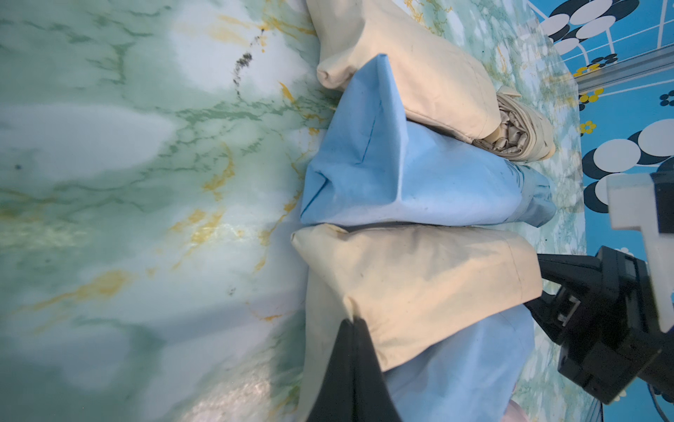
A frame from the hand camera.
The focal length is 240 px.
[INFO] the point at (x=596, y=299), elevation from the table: 3in
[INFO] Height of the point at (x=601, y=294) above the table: 3in
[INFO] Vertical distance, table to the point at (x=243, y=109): 0in
